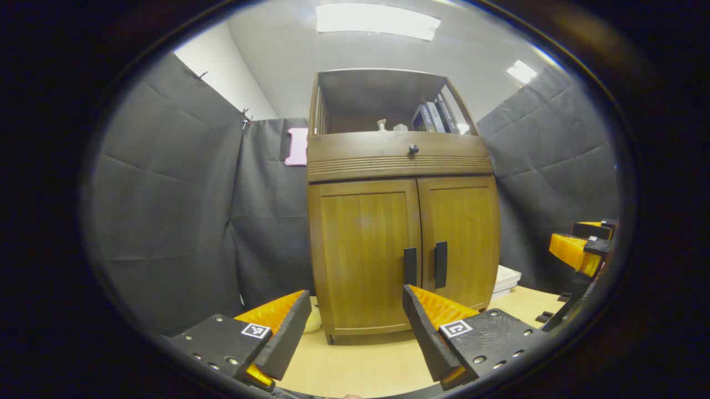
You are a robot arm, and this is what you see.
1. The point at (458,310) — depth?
3.1 inches.
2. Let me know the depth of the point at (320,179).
10.7 inches.
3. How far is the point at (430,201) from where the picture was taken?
10.6 inches.
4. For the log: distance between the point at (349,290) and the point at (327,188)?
7.7 inches.
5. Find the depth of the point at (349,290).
10.4 inches.
